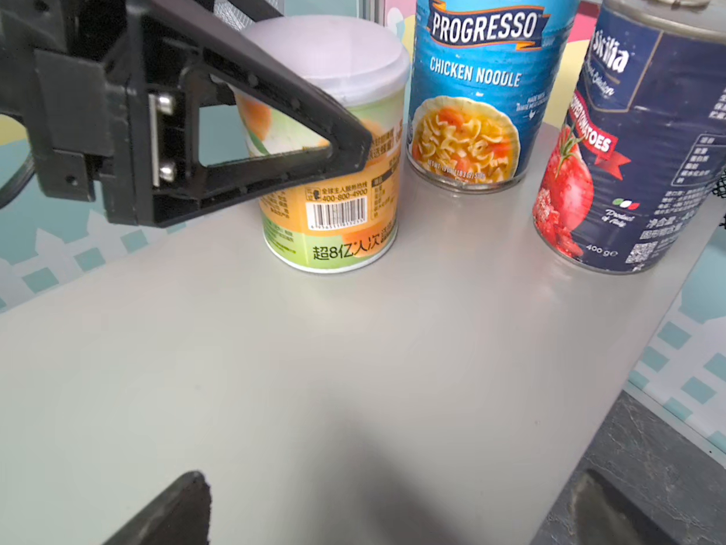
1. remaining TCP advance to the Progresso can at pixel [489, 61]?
15.4 cm
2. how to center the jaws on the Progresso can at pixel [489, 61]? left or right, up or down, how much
5.2 cm to the right / 8.8 cm up
